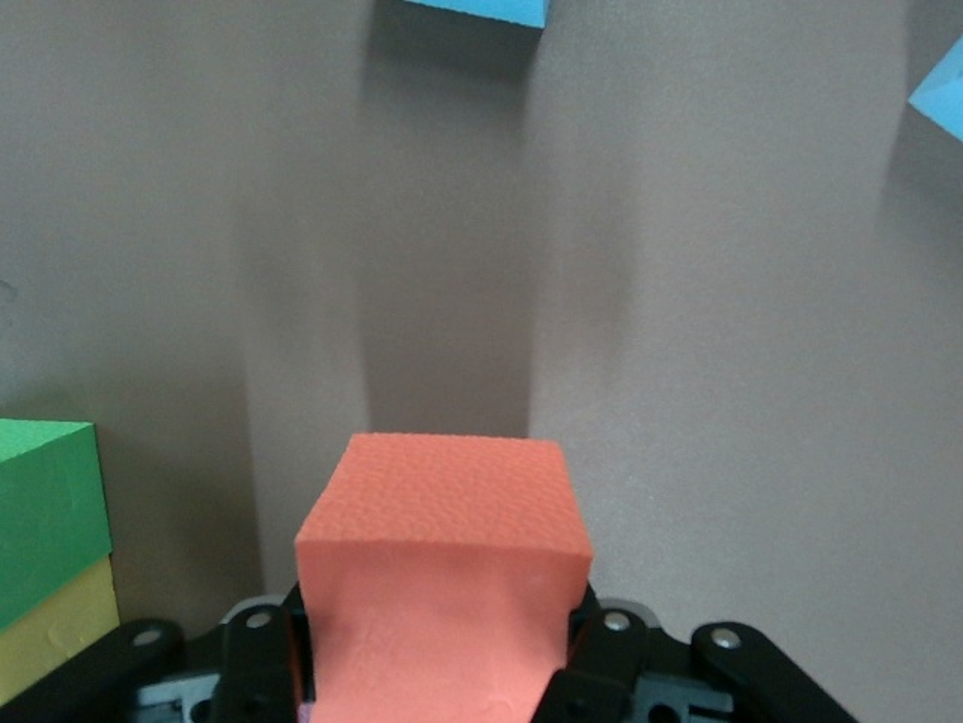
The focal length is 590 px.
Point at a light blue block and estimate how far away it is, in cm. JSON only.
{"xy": [938, 98], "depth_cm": 17.9}
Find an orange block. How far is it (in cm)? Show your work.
Location: (443, 546)
Edge pixels: (300, 578), (586, 578)
Size in pixels = 586 - 300 = 286 px
Physical size ~ 5.8 cm
Depth = focal length * physical size / size in pixels = 590 * 5.8 / 286 = 12.0 cm
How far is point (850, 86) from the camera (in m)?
0.19
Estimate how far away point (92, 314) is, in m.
0.24
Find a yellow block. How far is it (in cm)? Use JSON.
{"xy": [78, 613], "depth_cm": 24.6}
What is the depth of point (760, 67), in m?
0.19
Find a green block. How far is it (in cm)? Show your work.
Location: (54, 533)
Edge pixels: (55, 422), (55, 591)
Size in pixels = 591 - 422 = 169 px
Physical size ~ 6.8 cm
Depth = focal length * physical size / size in pixels = 590 * 6.8 / 169 = 23.7 cm
